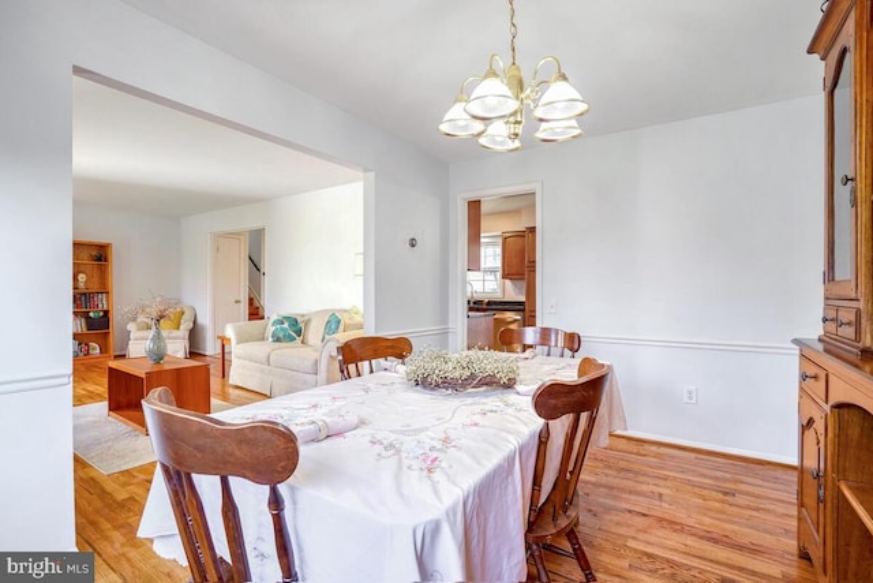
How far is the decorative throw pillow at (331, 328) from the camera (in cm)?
456.4
